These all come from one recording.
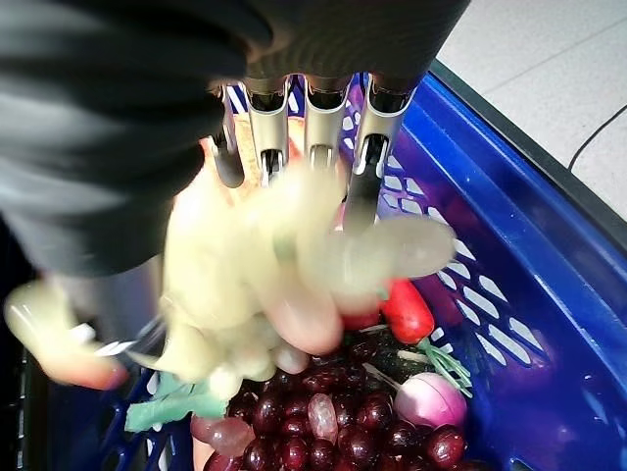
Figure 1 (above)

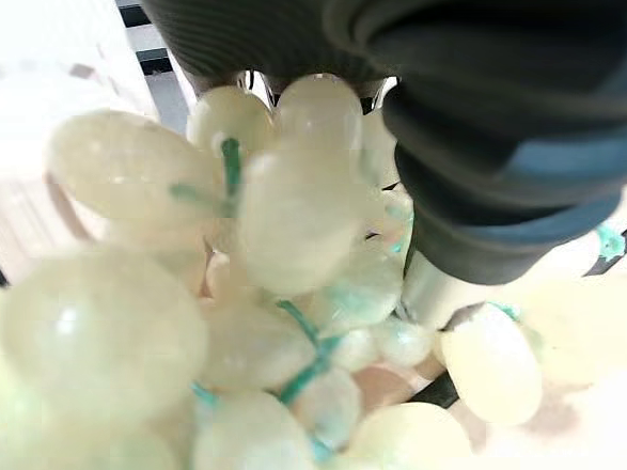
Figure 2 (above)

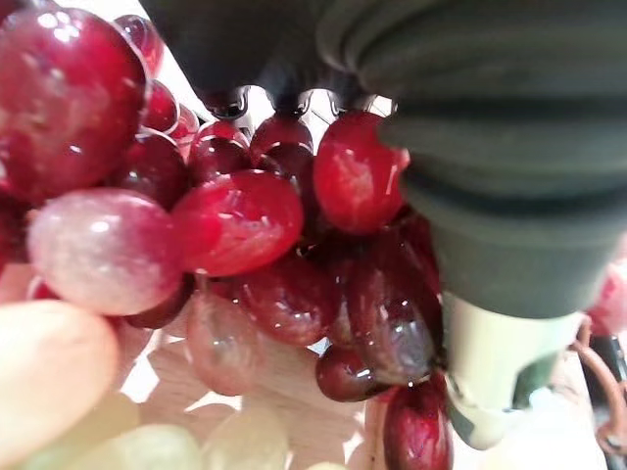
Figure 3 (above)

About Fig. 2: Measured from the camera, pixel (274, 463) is 7.5 cm away.
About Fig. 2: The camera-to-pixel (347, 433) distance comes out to 9.2 cm.
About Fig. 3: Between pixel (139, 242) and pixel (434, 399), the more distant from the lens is pixel (434, 399).
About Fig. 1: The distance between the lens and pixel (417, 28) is 6.3 cm.
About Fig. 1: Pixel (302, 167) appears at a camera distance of 14.5 cm.
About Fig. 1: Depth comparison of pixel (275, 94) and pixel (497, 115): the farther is pixel (497, 115).
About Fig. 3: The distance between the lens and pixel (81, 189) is 6.6 cm.
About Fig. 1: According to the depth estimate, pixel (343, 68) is 7.5 cm from the camera.
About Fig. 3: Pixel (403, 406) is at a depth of 8.6 cm.
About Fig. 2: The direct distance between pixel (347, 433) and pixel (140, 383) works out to 5.7 cm.
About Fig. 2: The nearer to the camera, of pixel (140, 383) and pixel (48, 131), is pixel (140, 383).
